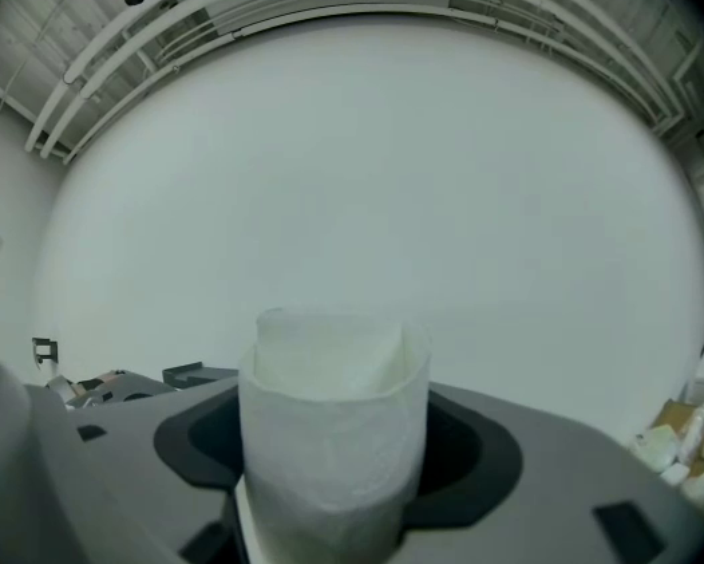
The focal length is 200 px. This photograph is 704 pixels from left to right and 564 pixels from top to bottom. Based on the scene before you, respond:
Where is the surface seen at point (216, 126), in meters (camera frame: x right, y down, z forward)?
(-0.346, -0.412, 0.378)

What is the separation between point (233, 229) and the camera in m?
0.32

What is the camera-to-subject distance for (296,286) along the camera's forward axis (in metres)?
0.30

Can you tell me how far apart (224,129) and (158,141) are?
0.999ft

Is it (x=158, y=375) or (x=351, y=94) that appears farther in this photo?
(x=351, y=94)

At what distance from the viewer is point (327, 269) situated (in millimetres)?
301

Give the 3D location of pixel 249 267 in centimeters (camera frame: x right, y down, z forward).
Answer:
(-16.8, -2.4, 30.7)

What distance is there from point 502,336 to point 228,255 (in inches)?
18.52

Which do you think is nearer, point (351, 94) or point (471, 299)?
point (471, 299)

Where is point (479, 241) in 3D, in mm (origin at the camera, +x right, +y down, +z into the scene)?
(211, -64, 306)

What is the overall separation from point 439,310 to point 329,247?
189 mm

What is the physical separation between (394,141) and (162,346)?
1.968ft

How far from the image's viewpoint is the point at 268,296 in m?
0.30

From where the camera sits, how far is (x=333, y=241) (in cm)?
30.9

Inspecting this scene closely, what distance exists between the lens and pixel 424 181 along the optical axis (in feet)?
1.06

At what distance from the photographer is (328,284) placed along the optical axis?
11.71 inches

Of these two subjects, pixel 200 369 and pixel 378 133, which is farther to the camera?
pixel 378 133

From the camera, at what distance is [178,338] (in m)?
0.29

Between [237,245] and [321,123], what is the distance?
30.5 centimetres

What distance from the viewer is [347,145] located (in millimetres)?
341

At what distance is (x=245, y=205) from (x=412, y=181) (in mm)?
305
